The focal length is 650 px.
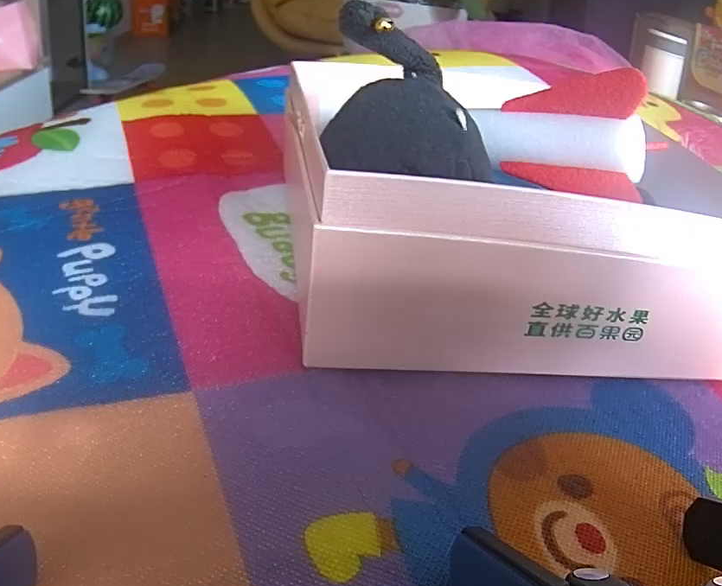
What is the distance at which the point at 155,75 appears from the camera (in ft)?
8.943

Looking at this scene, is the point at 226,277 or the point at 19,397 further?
the point at 226,277

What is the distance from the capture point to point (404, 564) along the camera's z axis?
0.150 metres

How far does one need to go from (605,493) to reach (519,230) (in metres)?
0.084

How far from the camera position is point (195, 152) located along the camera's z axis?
0.387 meters

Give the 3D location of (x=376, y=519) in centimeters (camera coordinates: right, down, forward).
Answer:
(0.5, 5.9, 16.3)

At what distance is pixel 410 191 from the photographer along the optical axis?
0.188 m

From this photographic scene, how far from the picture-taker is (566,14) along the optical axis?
7.451 ft

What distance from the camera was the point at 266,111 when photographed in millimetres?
460

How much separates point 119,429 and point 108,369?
3.1 centimetres

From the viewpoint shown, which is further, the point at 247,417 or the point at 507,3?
the point at 507,3

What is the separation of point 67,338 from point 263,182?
0.171m

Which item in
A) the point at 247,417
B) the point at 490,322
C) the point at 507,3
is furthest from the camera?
the point at 507,3

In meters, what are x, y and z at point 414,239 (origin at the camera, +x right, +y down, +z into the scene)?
(0.016, -0.016, 0.194)

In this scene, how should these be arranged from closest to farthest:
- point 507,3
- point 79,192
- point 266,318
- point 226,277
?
point 266,318
point 226,277
point 79,192
point 507,3

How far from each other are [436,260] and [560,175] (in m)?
0.102

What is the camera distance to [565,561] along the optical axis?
0.515ft

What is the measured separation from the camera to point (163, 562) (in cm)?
14.2

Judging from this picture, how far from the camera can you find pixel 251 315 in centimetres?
23.9

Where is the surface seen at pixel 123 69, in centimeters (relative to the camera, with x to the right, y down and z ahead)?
(-108.7, -110.5, 283.5)

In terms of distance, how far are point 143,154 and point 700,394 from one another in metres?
0.329

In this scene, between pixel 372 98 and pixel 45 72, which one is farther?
pixel 45 72
